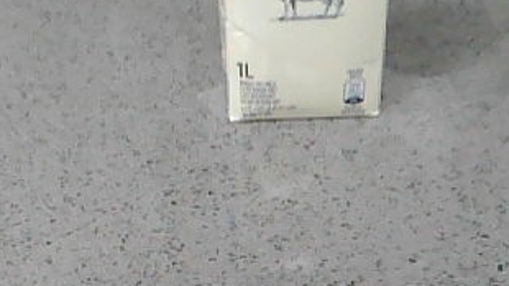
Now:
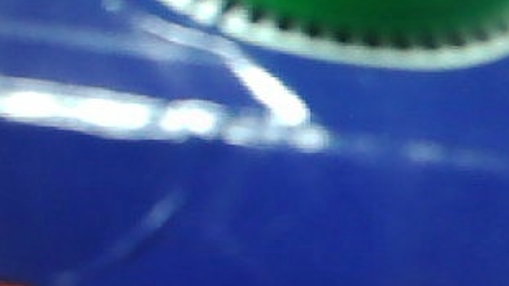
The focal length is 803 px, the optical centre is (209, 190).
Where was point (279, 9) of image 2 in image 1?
out of view
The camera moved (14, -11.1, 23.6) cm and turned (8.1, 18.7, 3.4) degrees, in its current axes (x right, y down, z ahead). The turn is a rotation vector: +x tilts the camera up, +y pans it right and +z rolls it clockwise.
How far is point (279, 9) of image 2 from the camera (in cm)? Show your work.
In image 1: out of view, so can't triangulate
Depth ≈ 5.1 cm
